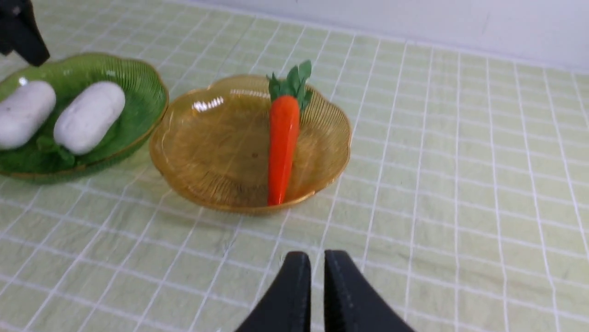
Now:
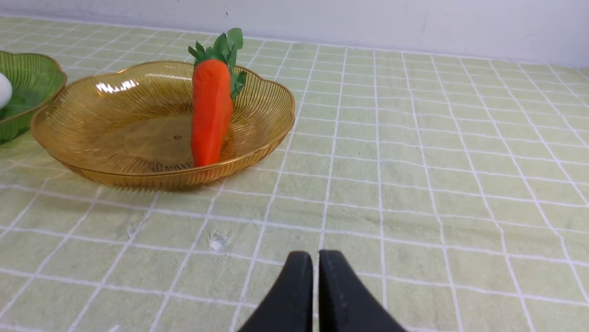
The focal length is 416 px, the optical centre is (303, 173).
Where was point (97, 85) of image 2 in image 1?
[194, 103]
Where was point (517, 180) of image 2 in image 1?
[533, 224]
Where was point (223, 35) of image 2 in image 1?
[295, 67]
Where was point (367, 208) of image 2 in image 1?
[401, 242]
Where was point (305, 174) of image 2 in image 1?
[355, 202]
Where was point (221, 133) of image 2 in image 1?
[290, 167]
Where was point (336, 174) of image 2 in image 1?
[379, 204]
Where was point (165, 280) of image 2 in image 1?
[250, 294]
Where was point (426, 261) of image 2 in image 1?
[440, 298]
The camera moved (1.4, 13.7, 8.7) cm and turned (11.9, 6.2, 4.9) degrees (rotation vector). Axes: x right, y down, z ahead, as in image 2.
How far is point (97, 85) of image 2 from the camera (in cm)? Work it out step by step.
Match in image 1: (194, 103)
Lens distortion: small
Without the rotation = (194, 103) rotated by (-11.9, -6.2, -4.9) degrees = (144, 201)
Parallax in y = 201 - 85 = 116 px
Pixels from centre = 201 - 173 = 28 px
Depth = (focal length * move down - pixels from centre * move ahead) / parallax = (416 * 13.7 - 28 * 8.7) / 116 = (5699.2 - 243.6) / 116 = 5455.6 / 116 = 47.0 cm
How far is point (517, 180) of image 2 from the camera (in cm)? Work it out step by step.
Match in image 1: (533, 224)
Lens distortion: small
Without the rotation = (533, 224) rotated by (-11.9, -6.2, -4.9) degrees = (493, 292)
Parallax in y = 292 - 180 = 112 px
Pixels from centre = 292 - 173 = 119 px
Depth = (focal length * move down - pixels from centre * move ahead) / parallax = (416 * 13.7 - 119 * 8.7) / 112 = (5699.2 - 1035.3) / 112 = 4663.9 / 112 = 41.6 cm
